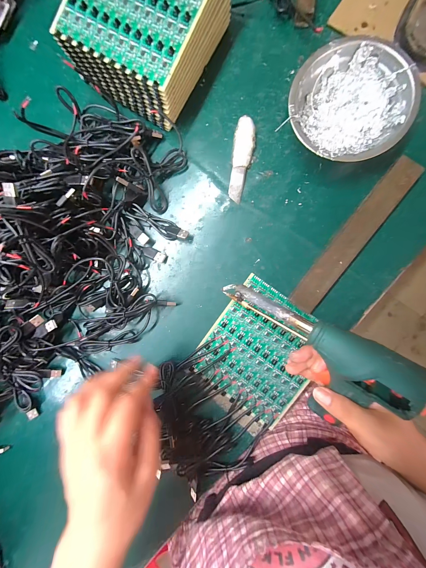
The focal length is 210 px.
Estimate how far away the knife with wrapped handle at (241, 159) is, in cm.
27.1
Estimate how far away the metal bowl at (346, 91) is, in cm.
24.1
